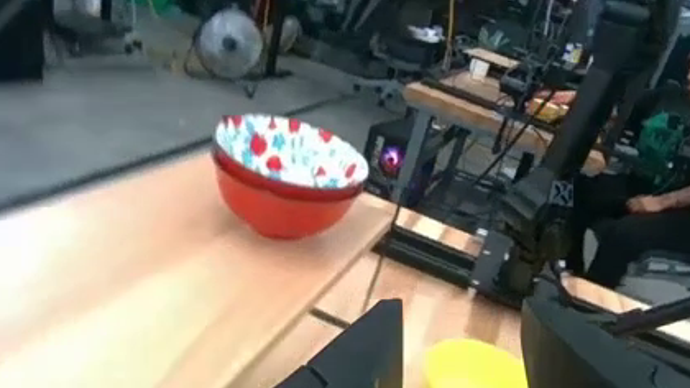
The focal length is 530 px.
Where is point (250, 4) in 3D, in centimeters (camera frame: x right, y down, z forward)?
(-81.6, -168.7, 503.4)

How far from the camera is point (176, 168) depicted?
0.50m

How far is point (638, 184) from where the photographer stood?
2004 mm

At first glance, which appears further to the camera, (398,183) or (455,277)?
(398,183)

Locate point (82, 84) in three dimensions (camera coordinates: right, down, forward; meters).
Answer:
(-1.656, -0.691, 3.715)

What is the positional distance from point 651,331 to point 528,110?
1.36 meters

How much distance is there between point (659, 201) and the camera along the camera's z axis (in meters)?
1.94

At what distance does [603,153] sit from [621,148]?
0.760 feet

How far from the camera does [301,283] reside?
0.38m

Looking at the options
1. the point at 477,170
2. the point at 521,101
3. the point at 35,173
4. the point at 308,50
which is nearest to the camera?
the point at 521,101

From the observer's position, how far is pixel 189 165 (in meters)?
0.52

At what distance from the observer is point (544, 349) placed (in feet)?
0.28

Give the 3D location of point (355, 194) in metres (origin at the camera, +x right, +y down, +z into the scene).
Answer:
(0.010, 0.001, 0.411)

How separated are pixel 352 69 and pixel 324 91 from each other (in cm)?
50.0

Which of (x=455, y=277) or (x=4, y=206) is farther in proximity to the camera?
(x=4, y=206)

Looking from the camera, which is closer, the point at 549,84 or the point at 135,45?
the point at 549,84

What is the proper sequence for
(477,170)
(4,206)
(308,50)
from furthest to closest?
1. (308,50)
2. (477,170)
3. (4,206)

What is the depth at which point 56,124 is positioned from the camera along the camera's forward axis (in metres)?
3.06

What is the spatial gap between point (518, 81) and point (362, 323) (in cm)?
175.8

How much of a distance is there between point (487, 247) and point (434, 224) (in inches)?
4.70

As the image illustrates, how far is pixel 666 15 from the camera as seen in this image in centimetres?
55.1

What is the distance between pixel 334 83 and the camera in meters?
5.38

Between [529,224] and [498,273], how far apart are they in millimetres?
108
